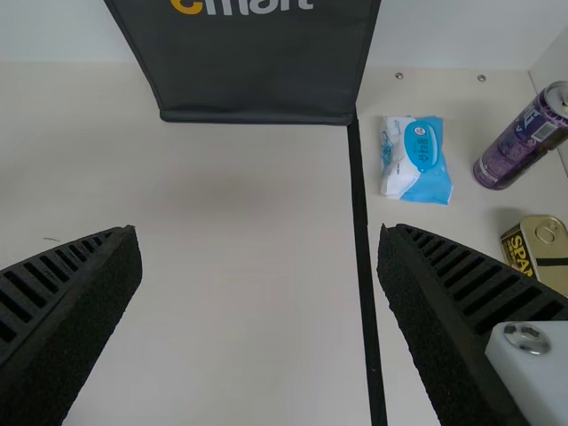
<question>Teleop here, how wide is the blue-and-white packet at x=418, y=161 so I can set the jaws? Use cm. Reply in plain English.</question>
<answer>Just about 8.8 centimetres.</answer>
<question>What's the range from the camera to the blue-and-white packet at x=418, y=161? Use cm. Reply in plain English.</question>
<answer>About 44.9 centimetres from the camera.</answer>
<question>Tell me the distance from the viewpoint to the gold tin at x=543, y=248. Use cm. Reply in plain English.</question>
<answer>I'd say 41.3 centimetres.</answer>
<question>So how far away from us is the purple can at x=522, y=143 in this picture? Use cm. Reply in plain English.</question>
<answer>The camera is 41.2 centimetres from the purple can at x=522, y=143.</answer>
